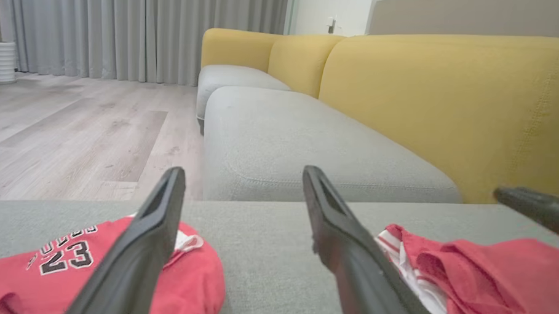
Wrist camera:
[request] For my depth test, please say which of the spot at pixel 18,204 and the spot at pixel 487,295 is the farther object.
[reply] spot at pixel 18,204
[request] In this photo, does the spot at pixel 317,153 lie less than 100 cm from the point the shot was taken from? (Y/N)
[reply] Y
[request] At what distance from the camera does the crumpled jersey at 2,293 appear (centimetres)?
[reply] 15.0
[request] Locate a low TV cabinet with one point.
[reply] low TV cabinet not visible
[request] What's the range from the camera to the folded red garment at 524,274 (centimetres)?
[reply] 25.9
